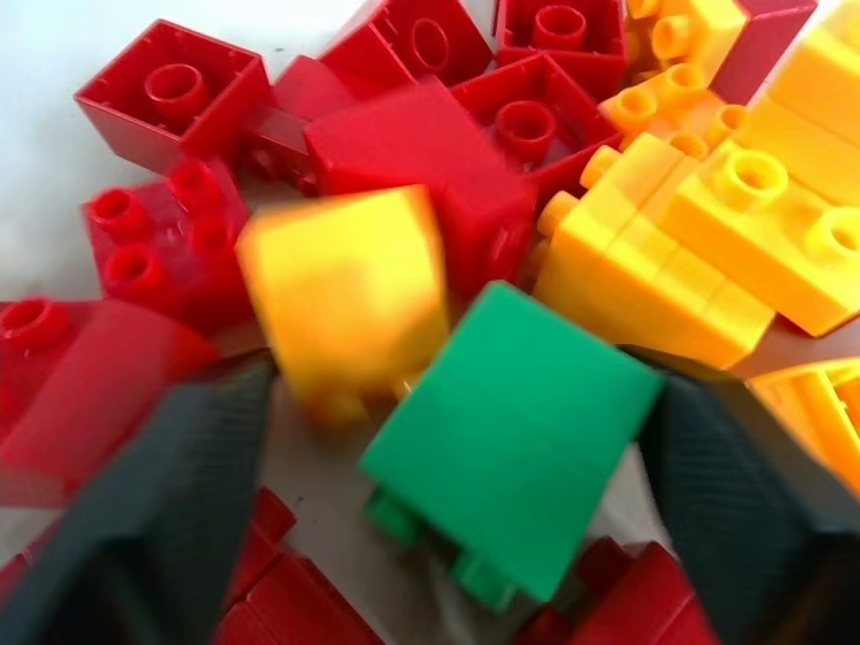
> Is the breadth of the blurred yellow brick smaller than 5cm? Yes or no?
yes
> Is the breadth of the green block smaller than 6cm? Yes or no?
yes
> How far back from the lens is the blurred yellow brick in cm? Tell me briefly.
Maybe 8.9cm.
> how far away is the green block from the camera in this shot
I need it in cm. Tell me briefly.
Somewhere near 8.0cm.
> Checking: how far is the blurred yellow brick from the green block in cm? Answer in a sentence.
It's about 3.6cm.
